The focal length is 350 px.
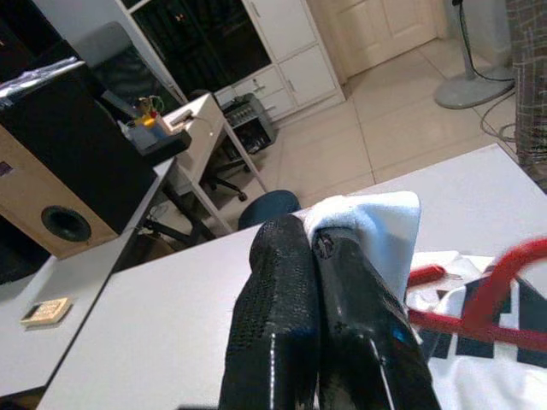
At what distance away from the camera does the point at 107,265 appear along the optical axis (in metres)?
0.76

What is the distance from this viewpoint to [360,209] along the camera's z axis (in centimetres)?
8.7

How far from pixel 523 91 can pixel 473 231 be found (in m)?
0.49

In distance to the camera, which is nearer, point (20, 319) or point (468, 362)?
point (468, 362)

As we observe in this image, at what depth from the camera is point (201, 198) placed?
1.20 m

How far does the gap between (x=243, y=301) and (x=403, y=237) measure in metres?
0.05

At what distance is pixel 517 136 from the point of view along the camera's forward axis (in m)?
0.78

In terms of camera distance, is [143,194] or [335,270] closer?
[335,270]

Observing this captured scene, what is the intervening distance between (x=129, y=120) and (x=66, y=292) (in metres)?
0.58

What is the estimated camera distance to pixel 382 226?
0.291 feet

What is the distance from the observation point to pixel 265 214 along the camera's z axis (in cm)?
131.8

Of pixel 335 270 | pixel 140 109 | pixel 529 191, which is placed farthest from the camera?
pixel 140 109

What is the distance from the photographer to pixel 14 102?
27.09 inches

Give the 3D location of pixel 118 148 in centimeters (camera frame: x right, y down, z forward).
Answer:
(-40.5, -15.0, 90.0)

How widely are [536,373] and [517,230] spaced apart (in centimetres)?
18.9

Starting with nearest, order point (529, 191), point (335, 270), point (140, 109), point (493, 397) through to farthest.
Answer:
point (335, 270), point (493, 397), point (529, 191), point (140, 109)

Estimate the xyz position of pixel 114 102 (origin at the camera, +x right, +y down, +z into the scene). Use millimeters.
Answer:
(-488, -318, 1054)

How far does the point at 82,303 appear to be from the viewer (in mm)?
695

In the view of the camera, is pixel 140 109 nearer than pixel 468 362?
No

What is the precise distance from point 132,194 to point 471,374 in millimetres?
845

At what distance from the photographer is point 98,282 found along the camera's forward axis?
2.390 ft

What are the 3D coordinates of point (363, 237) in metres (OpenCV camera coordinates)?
(0.023, 0.008, 0.088)
